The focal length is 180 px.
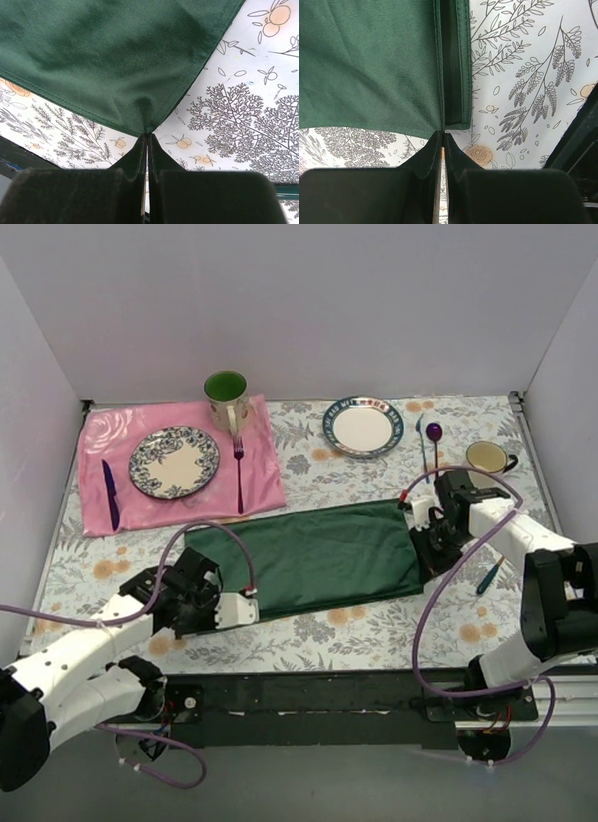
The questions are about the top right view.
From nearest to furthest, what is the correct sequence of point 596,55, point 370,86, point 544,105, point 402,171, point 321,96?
point 402,171, point 596,55, point 544,105, point 370,86, point 321,96

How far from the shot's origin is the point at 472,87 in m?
0.140

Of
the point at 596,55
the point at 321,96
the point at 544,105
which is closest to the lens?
the point at 596,55

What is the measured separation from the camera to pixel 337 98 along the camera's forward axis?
17.4 cm

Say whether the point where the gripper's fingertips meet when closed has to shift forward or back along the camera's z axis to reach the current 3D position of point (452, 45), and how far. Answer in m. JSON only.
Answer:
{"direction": "back", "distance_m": 0.026}

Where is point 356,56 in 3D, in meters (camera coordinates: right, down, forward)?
(-0.069, -0.045, 0.142)

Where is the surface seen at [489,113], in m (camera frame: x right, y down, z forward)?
(0.036, 0.000, 0.150)

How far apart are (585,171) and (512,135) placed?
78 millimetres

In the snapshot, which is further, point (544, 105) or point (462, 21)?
point (544, 105)

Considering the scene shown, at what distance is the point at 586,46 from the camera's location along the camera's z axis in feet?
0.357

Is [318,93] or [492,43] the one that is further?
[318,93]

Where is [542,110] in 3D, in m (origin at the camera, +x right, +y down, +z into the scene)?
(0.074, -0.002, 0.139)

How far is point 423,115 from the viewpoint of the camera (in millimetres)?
158

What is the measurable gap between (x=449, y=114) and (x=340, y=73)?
0.329 ft

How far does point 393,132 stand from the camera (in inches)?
7.34

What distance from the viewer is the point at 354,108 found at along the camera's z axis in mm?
177

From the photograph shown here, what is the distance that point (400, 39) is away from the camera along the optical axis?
12.7 centimetres

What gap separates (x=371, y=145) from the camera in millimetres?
206

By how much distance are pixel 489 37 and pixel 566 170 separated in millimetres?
147

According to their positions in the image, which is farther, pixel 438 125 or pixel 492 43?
pixel 438 125

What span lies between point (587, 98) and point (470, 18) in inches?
3.83

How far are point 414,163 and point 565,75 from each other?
11.3cm

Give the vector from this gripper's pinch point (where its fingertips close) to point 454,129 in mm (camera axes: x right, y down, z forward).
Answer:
(10, -4, 13)

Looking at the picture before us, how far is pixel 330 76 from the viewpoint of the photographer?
0.524 feet

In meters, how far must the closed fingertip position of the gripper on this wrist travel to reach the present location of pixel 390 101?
0.055

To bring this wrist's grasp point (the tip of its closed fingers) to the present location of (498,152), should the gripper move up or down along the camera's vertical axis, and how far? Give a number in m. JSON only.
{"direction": "down", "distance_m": 0.019}

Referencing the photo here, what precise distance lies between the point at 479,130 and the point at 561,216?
135mm
